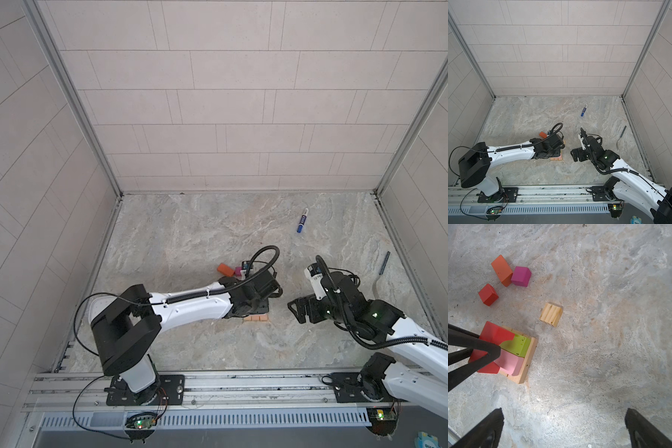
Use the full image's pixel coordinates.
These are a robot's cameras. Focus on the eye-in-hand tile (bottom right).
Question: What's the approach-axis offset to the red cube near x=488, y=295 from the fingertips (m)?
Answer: That'd be 0.212 m.

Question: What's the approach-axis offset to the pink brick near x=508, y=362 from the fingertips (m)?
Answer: That'd be 0.103 m.

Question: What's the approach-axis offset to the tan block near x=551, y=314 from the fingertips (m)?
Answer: That'd be 0.148 m.

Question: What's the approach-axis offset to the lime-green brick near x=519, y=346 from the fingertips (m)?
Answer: That'd be 0.115 m.

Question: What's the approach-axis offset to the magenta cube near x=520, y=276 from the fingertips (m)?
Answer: That'd be 0.211 m.

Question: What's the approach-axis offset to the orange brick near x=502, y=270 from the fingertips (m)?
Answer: That'd be 0.235 m.

